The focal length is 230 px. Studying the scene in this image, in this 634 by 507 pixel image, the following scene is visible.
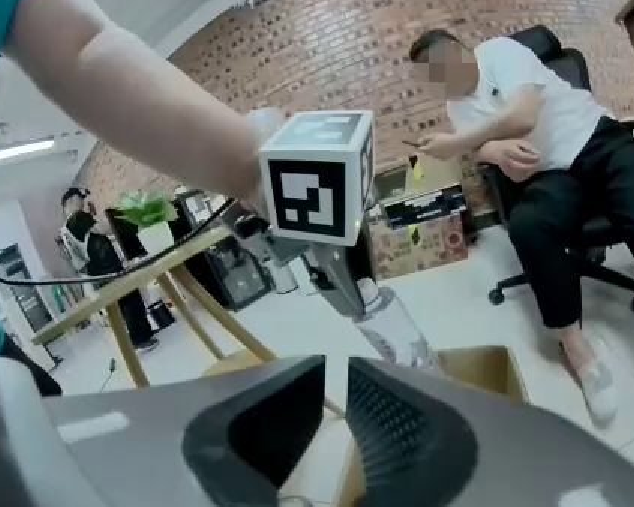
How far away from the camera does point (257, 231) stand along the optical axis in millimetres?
211

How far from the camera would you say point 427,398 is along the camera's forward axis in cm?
6.1

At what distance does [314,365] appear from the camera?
0.096 meters

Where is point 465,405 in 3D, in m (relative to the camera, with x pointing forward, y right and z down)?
(0.054, 0.045, 0.049)

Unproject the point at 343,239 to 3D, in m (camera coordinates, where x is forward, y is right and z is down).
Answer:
(0.150, 0.018, -0.010)

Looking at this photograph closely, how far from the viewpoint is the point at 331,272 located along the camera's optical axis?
0.676ft

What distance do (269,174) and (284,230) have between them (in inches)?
1.59

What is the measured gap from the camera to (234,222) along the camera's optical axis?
21.3 cm

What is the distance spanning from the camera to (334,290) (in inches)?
8.66

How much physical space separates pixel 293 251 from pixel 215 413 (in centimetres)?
16.0

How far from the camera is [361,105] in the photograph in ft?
4.653

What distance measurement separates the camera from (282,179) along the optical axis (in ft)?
0.441

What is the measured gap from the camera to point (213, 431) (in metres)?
0.050

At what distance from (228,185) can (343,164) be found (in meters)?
0.122

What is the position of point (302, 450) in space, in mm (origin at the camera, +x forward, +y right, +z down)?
(86, -9, 90)

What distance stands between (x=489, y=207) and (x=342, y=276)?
5.761 ft

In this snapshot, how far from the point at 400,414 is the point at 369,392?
20 mm
